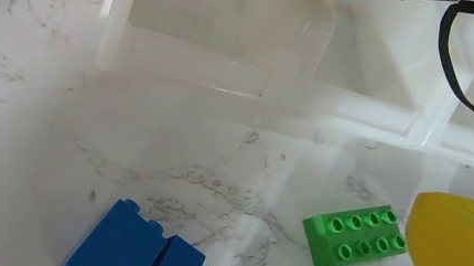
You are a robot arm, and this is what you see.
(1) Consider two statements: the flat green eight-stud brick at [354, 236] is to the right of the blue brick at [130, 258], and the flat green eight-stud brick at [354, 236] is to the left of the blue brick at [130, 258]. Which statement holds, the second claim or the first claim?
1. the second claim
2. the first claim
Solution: 2
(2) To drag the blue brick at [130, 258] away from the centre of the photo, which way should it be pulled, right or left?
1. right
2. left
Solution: 2
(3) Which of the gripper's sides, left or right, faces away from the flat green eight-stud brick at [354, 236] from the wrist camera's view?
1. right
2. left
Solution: 2
